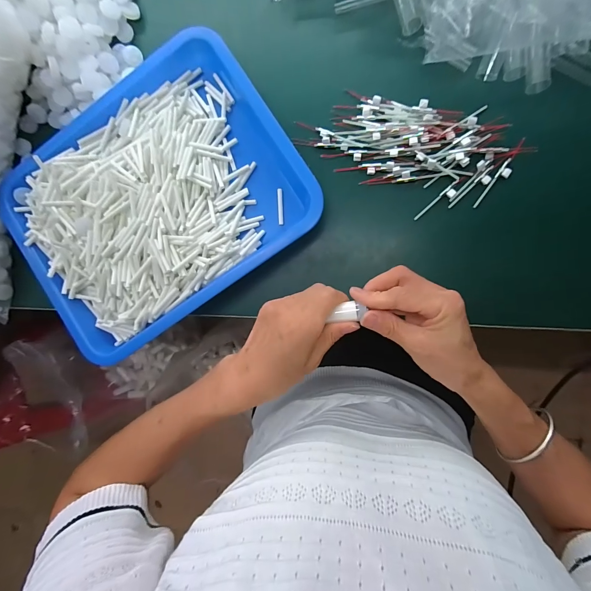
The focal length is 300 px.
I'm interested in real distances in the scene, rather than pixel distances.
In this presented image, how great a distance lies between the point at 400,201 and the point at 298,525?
314 millimetres

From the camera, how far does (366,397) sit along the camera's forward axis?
15.13 inches

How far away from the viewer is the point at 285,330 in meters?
0.251

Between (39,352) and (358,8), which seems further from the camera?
(39,352)

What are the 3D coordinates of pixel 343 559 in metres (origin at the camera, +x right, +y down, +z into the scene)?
(0.032, 0.172, 0.192)

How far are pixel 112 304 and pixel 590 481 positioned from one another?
51.1cm

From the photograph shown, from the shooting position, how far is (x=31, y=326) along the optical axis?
2.429 ft

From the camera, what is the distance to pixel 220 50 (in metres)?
0.337

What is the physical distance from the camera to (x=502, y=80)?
12.08 inches

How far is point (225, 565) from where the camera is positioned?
0.640 ft

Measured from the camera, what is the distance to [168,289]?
354mm

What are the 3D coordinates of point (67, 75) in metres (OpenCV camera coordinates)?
(-0.261, -0.254, 0.371)

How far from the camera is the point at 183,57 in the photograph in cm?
35.6

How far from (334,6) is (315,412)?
1.548ft

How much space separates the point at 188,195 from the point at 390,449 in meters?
0.341

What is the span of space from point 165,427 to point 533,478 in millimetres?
351

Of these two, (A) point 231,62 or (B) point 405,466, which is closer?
(B) point 405,466

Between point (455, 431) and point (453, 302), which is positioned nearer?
point (453, 302)

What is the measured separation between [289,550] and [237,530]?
4.1 cm

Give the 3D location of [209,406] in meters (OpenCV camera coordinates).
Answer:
(-0.077, 0.101, 0.278)

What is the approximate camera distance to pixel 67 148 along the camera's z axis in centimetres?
37.4

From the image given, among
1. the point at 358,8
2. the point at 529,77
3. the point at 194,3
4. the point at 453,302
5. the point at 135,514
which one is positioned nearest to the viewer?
the point at 453,302

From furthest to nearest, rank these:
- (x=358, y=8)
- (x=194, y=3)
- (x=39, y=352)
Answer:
(x=39, y=352) > (x=194, y=3) > (x=358, y=8)
